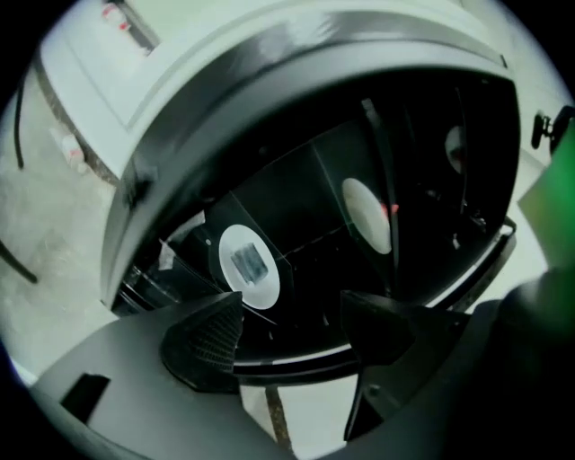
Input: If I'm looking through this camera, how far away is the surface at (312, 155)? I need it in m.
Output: 0.262 metres.
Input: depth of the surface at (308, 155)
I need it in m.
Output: 0.262 metres.
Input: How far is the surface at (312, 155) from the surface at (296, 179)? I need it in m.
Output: 0.061 metres.
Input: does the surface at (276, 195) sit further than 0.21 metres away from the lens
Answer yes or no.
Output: Yes.
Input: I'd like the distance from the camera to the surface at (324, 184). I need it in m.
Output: 0.306 metres.
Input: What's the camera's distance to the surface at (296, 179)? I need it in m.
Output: 0.292 metres.
